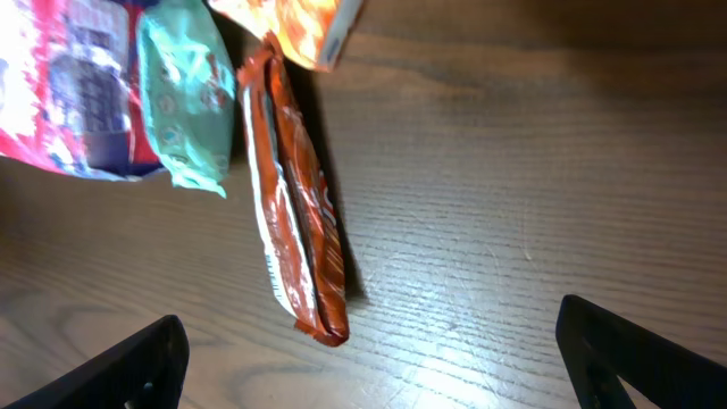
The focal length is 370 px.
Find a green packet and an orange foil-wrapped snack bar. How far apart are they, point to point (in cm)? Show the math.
Green packet: pixel (185, 66), depth ≈ 19.8 cm
Orange foil-wrapped snack bar: pixel (293, 208), depth ≈ 19.8 cm
Difference across the image ≈ 9.7 cm
Depth difference = 19.8 - 19.8 = 0.0 cm
Total distance = √(difference across the image² + depth difference²) = √(9.7² + 0.0²) = 9.7 cm
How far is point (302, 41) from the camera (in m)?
0.18
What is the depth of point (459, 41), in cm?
18.1
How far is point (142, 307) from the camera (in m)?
0.31
